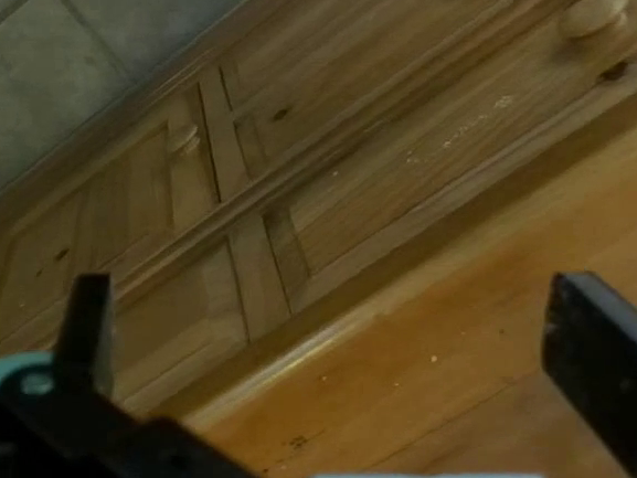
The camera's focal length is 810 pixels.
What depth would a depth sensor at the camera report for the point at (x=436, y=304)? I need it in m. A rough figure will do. 0.41 m.
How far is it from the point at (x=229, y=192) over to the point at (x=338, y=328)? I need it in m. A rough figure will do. 0.31 m.
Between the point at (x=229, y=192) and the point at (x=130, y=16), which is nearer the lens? The point at (x=229, y=192).
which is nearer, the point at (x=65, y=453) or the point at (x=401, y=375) The point at (x=65, y=453).
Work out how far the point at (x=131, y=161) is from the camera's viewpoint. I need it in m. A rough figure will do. 0.92 m.
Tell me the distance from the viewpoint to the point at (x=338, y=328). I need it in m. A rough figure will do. 0.41 m.
